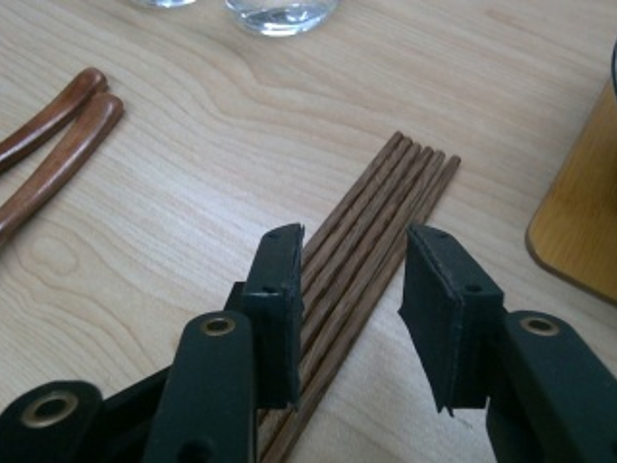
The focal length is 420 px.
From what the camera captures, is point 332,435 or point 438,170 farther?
point 438,170

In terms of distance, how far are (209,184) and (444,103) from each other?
11.3 centimetres

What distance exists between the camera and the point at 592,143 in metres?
0.172

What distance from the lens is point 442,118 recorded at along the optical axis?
189 mm

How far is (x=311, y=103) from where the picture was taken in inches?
7.80

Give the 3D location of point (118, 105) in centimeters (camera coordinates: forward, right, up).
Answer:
(19.9, -8.9, 6.0)

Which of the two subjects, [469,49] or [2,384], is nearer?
[2,384]

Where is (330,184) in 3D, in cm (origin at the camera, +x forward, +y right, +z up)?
(17.6, 1.0, 2.0)

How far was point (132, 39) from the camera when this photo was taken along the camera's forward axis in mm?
229

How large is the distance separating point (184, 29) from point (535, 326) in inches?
9.06

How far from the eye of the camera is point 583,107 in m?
0.186

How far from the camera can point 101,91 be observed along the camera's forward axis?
0.679 feet

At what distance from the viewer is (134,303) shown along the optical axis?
0.158 m

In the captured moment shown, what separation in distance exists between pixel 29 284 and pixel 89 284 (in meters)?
0.024

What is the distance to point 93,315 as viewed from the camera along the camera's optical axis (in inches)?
6.18

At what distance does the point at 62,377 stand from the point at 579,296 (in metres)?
0.185

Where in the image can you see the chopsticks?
(365, 242)

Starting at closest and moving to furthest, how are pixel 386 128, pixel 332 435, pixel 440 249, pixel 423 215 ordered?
pixel 440 249, pixel 332 435, pixel 423 215, pixel 386 128
